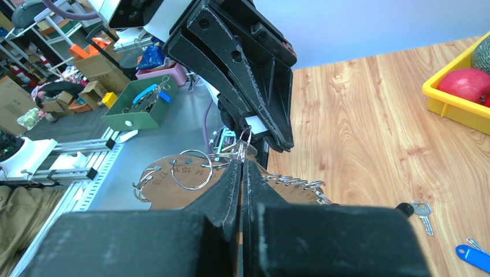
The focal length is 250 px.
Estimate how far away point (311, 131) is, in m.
0.56
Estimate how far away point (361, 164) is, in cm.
47.3
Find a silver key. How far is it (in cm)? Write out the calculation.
Position in the image: (422, 210)
Edges: (419, 201), (432, 235)
Span in the image = sqrt((432 - 419)^2 + (235 - 201)^2) = 36 px
True span ≈ 5.2 cm
Distance from the camera = focal length * true span / span in the image = 250 * 5.2 / 36 = 36.1 cm
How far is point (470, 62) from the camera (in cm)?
48.3
